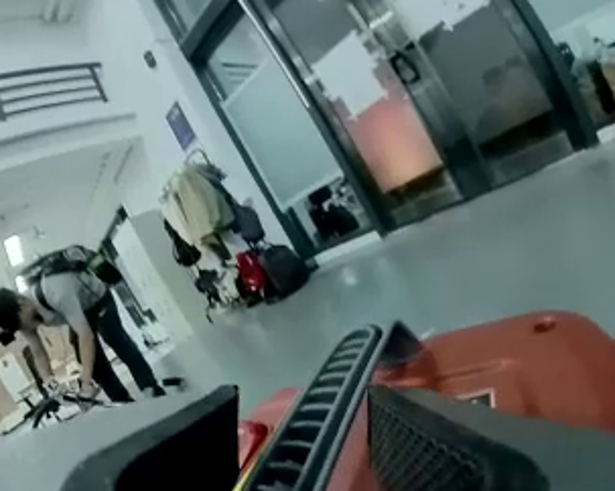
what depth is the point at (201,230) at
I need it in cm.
261.7

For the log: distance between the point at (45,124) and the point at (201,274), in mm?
2385

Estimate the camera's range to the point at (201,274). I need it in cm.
329.3

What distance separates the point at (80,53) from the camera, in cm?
325.6

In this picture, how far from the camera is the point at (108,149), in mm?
3259

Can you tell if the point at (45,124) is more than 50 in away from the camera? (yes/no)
Yes.

